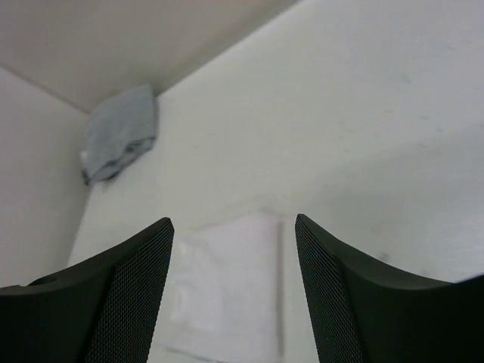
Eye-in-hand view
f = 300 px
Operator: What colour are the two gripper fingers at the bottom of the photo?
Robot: Black
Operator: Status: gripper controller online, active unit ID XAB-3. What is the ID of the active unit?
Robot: The active unit ID is XAB-3.
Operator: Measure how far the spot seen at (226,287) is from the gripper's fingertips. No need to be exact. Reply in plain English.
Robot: My estimate: 23 centimeters.
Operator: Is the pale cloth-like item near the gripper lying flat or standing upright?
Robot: Lying flat
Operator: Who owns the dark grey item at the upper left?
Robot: I can't tell from the photo who owns it.
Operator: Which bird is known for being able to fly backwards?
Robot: The hummingbird is known for flying backwards.
